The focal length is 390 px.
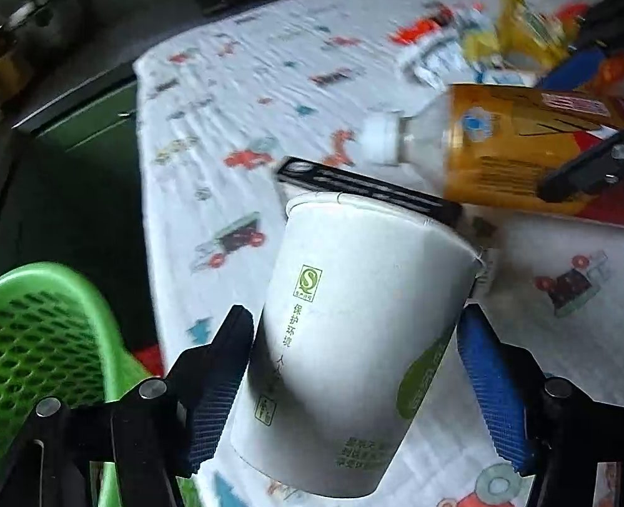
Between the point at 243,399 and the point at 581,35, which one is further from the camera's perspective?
the point at 581,35

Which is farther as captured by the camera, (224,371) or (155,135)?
(155,135)

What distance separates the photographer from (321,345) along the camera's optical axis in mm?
99

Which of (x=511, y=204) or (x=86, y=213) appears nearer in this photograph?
(x=511, y=204)

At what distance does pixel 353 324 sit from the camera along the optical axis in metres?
0.10

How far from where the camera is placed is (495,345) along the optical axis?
93 millimetres

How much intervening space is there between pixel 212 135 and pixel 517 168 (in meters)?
0.27

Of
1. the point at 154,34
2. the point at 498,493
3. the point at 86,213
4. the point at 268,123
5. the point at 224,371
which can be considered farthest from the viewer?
the point at 86,213

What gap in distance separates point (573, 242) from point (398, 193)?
0.401 ft

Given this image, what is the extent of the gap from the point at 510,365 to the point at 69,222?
818 millimetres

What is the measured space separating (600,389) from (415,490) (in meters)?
0.11

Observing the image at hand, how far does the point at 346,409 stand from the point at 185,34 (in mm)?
618

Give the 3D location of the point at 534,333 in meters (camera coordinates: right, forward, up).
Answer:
(0.117, 0.179, -0.046)

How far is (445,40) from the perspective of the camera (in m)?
0.27

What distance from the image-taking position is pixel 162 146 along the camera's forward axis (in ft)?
1.13

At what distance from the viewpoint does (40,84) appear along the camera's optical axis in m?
0.65

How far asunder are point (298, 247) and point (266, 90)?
30.4 centimetres

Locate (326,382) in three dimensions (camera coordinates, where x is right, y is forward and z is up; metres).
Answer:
(0.003, 0.097, -0.034)

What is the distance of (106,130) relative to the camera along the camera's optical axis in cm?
65.2

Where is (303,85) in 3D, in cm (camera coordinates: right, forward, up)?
(-1.1, 35.5, 16.5)

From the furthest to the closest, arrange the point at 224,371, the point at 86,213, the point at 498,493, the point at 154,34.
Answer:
the point at 86,213 > the point at 154,34 > the point at 498,493 > the point at 224,371

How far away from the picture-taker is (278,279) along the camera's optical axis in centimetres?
11.3

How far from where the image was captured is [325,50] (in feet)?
1.30
